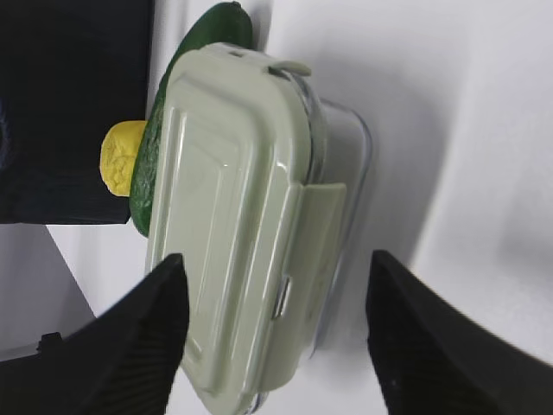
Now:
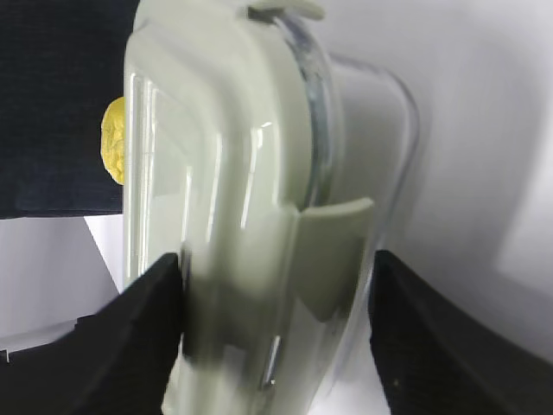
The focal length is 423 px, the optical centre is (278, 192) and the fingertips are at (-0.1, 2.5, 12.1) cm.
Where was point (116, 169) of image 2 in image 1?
[112, 180]
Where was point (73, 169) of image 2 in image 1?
[73, 181]
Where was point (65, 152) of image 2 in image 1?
[67, 166]
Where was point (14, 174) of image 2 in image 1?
[18, 184]
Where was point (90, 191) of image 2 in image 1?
[84, 201]
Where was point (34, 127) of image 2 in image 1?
[44, 144]
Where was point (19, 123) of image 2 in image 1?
[31, 139]
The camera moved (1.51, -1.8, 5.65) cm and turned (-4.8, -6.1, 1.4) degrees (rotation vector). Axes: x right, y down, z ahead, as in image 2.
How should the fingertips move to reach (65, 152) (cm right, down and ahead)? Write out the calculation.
In image 1: (67, 166)
Lens distortion: small
With the camera's turn undone = (67, 166) rotated by (4.8, 6.1, -1.4) degrees = (118, 137)
Disparity in x = 118 − 65 = 53 px
Pixels from centre = 118 − 278 = -160 px
Depth = (focal length × move right − pixels from centre × move ahead) / disparity = (423 × 1.51 − (-160) × 5.65) / 53 = (638.73 − (-904)) / 53 = 1542.73 / 53 = 29.1 cm
Right of the camera ≈ -14.5 cm
Down from the camera ≈ -2.7 cm
Offset = (right, down, depth) − fingertips = (-14.5, -2.7, 29.1) − (-0.1, 2.5, 12.1) = (-14.4, -5.2, 17.0) cm
If I closed now, would that point be between the fingertips? no
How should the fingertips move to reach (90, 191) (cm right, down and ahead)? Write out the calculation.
In image 1: (84, 201)
Lens distortion: small
With the camera's turn undone = (84, 201) rotated by (4.8, 6.1, -1.4) degrees = (136, 170)
Disparity in x = 136 − 90 = 46 px
Pixels from centre = 136 − 278 = -142 px
Depth = (focal length × move right − pixels from centre × move ahead) / disparity = (423 × 1.51 − (-142) × 5.65) / 46 = (638.73 − (-802.3)) / 46 = 1441.03 / 46 = 31.3 cm
Right of the camera = (x − centre x) × depth / focal length = (90 − 278) × 31.3 / 423 = -13.9 cm
Down from the camera = (y − centre y) × depth / focal length = (191 − 192) × 31.3 / 423 = -0.1 cm
Offset = (right, down, depth) − fingertips = (-13.9, -0.1, 31.3) − (-0.1, 2.5, 12.1) = (-13.8, -2.6, 19.2) cm
If I closed now, would that point be between the fingertips? no
